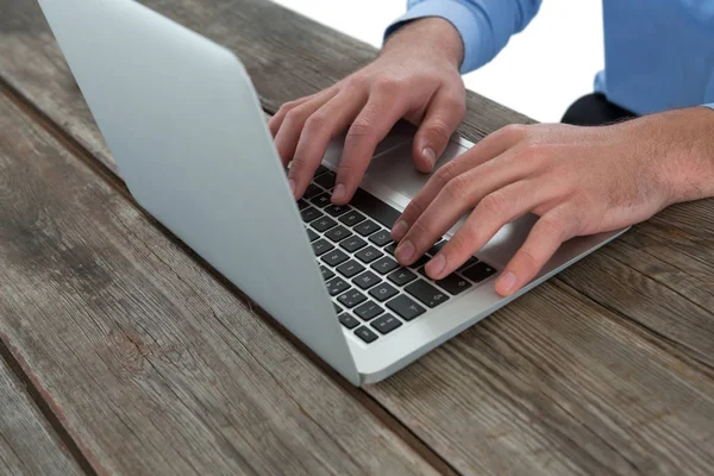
What distance separates the laptop keyboard near (374, 263) from the camera?
A. 222.2 cm B. 106.8 cm
B. 106.8 cm
How far away does the laptop trackpad near (405, 168) sit from the point where this was shot?
A. 12.1 cm B. 122.5 cm C. 56.6 cm D. 26.2 cm
B. 122.5 cm
How far is it from the laptop trackpad near (405, 168) over to the keyboard key near (375, 208)?
A. 6.2 cm B. 12.6 cm C. 8.9 cm
C. 8.9 cm
